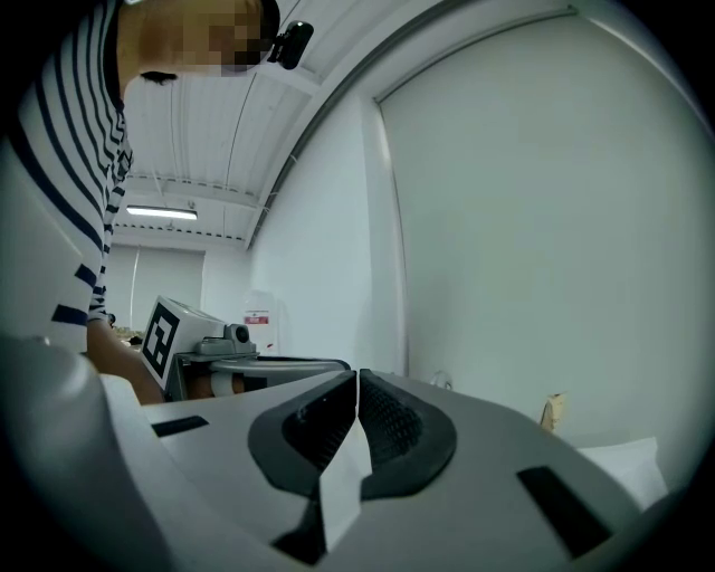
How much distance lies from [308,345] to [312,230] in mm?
635

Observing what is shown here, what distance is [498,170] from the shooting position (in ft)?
1.218

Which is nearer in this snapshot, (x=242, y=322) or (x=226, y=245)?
(x=242, y=322)

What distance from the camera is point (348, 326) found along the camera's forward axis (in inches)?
23.92

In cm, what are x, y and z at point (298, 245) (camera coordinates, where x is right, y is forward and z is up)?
(-39.1, 106.3, 27.3)

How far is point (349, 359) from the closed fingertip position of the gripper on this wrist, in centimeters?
53.0

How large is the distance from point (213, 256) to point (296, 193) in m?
3.343

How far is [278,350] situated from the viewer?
1.240 metres

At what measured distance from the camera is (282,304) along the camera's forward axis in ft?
4.087

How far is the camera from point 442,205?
52.1 cm

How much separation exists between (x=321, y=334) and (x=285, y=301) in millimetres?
579

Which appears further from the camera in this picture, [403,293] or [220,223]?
[220,223]

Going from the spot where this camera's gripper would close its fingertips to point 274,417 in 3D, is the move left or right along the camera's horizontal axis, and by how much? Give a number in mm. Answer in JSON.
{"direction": "left", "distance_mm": 25}

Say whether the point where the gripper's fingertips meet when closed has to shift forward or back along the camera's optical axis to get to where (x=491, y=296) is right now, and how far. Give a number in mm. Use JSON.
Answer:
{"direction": "forward", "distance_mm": 290}

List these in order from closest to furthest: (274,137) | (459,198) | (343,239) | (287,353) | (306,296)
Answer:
(459,198) → (343,239) → (306,296) → (287,353) → (274,137)

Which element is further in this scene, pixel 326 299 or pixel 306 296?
pixel 306 296

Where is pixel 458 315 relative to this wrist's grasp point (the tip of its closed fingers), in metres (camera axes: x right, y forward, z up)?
(0.310, 0.356, -0.035)

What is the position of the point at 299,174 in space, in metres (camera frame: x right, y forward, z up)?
(-0.509, 1.280, 0.979)

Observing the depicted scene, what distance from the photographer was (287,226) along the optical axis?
1.320 metres

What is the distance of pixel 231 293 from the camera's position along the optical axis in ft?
10.578

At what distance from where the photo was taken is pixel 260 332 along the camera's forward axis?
44.67 inches

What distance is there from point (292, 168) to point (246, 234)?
251.1cm

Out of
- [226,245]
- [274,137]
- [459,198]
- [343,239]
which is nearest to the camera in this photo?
[459,198]

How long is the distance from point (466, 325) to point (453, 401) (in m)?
0.472

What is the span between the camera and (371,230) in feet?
1.863

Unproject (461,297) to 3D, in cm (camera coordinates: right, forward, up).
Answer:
(31.1, 46.0, -3.4)

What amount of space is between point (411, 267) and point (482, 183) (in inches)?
14.73
